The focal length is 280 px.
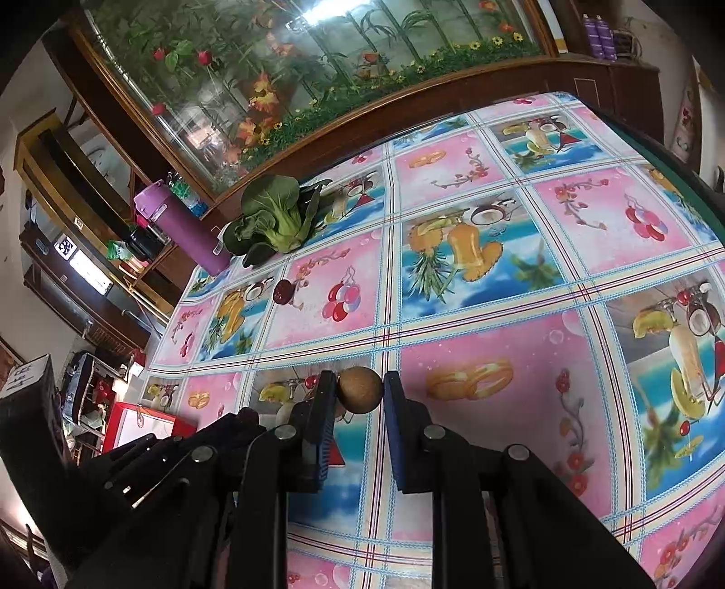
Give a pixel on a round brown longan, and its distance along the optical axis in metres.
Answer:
(360, 395), 0.111 metres

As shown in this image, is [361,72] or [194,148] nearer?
[361,72]

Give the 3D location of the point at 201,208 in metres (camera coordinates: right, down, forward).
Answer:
(-0.842, -0.522, 1.253)

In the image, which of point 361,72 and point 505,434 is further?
point 361,72

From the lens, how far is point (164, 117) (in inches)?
35.44

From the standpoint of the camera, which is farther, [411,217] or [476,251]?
[411,217]

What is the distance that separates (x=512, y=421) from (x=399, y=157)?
360mm

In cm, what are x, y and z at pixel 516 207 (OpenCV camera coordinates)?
(14.2, -8.9, 21.1)

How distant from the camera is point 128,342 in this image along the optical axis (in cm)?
272.7

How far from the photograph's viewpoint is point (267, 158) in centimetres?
111.4

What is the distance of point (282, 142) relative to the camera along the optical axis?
1.06 metres

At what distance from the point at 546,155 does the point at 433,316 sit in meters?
0.24

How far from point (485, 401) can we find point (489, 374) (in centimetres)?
1.7

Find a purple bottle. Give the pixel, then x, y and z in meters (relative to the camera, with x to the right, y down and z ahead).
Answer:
[190,231], at (-0.297, -0.132, 0.416)

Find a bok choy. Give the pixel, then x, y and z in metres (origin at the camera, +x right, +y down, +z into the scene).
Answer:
[277,218], at (-0.102, -0.110, 0.325)

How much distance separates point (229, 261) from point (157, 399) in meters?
0.28

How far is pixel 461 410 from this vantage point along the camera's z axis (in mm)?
144

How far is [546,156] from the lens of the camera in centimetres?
22.9

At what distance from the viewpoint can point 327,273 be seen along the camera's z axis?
28.7 centimetres

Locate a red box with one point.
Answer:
(145,426)

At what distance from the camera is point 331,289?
0.878ft
